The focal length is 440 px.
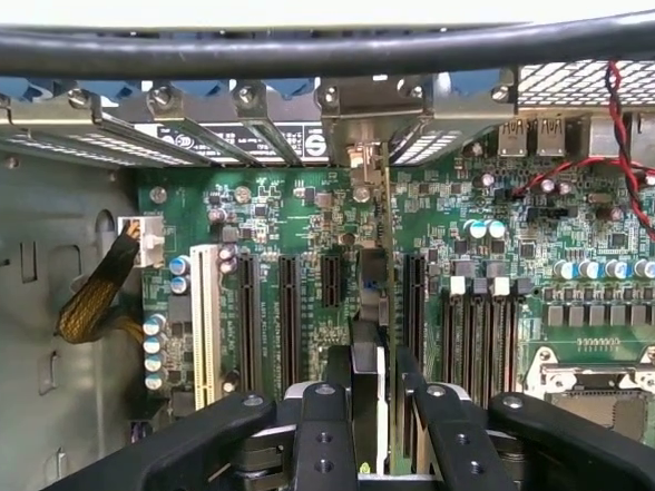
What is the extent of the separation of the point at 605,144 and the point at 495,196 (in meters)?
0.05

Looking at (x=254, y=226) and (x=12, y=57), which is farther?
(x=254, y=226)

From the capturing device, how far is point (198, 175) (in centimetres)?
22.0

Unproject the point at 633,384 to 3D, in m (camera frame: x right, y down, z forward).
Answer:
(0.157, 0.071, 0.219)

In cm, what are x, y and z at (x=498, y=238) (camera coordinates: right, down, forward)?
(8.5, -0.3, 21.7)

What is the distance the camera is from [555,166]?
21.1 cm

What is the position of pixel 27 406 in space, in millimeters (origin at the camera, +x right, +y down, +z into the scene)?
(-106, 57, 155)

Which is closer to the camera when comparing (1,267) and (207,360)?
(1,267)

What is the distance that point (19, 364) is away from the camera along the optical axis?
151mm

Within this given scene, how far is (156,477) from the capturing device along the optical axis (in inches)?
3.02

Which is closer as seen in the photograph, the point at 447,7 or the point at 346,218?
the point at 447,7

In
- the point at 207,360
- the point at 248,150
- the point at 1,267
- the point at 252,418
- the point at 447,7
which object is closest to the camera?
the point at 447,7

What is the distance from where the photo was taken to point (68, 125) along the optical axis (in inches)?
4.33

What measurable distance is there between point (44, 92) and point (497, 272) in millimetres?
196

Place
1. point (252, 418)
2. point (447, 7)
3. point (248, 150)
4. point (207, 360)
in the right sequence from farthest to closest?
point (207, 360)
point (248, 150)
point (252, 418)
point (447, 7)

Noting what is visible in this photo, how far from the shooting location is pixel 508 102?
0.11 meters

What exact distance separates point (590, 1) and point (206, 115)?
84 millimetres

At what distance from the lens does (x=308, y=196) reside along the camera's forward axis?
22.0 centimetres

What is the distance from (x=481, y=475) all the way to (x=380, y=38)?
0.240ft

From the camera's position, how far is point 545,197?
0.698 ft

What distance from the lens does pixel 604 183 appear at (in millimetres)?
214

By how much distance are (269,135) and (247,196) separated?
8.8 cm

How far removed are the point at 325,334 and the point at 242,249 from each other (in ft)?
0.20
